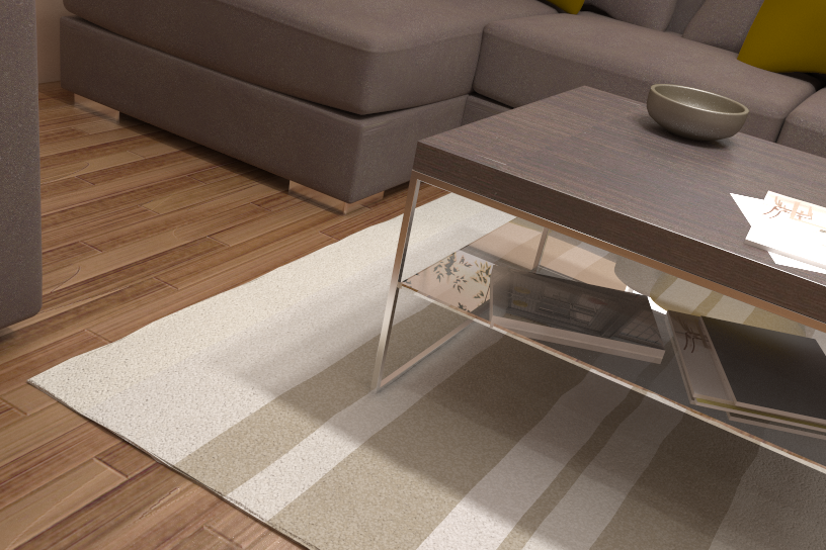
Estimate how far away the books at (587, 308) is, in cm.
180.3
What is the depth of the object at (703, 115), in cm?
201.9
